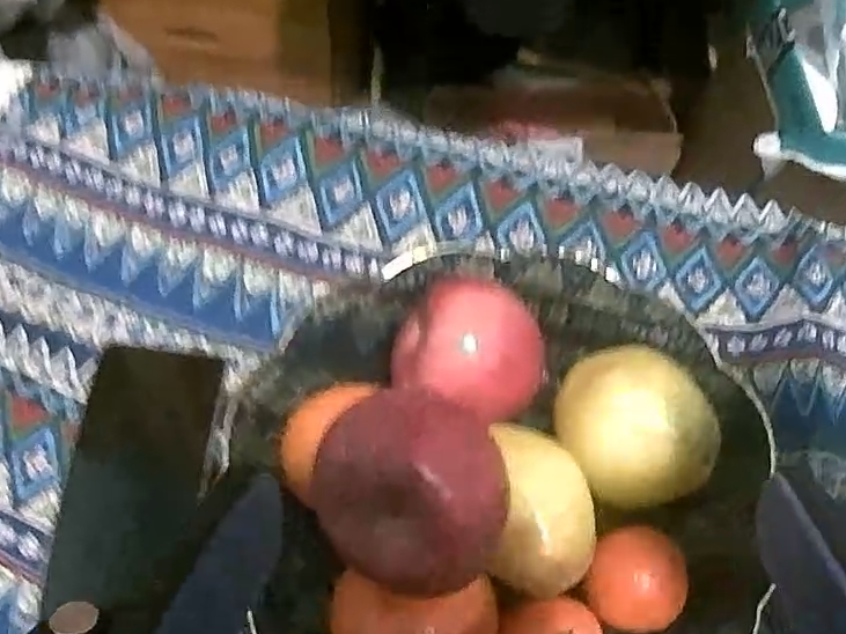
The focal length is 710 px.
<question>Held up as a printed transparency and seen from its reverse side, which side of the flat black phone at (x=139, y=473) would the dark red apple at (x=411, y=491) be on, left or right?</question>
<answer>left</answer>
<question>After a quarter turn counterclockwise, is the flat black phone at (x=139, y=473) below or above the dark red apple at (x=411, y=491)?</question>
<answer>below</answer>
